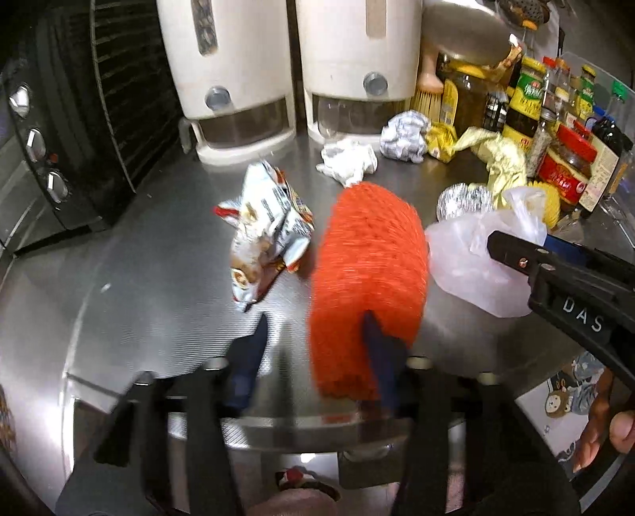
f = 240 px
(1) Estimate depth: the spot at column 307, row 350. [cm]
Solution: Along the camera's viewing axis, the spot at column 307, row 350 is 13.3 cm out.
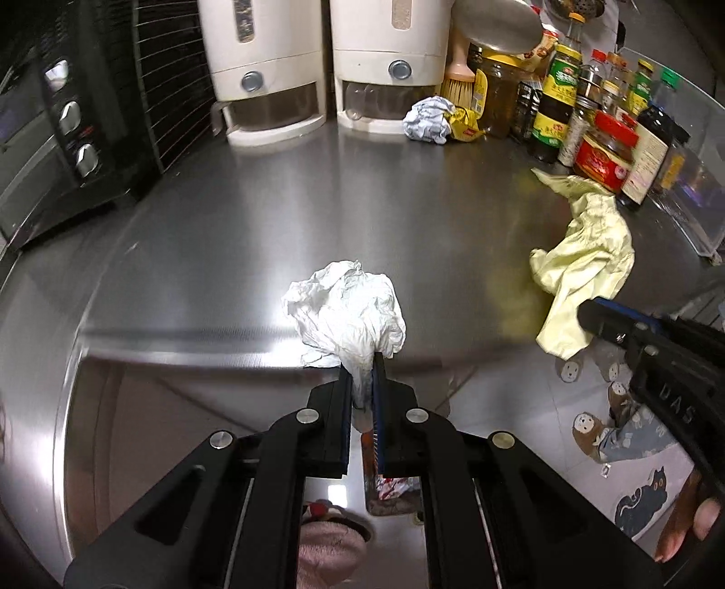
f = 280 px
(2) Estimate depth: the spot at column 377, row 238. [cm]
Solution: Along the camera's viewing axis, the spot at column 377, row 238 is 23.2 cm out.
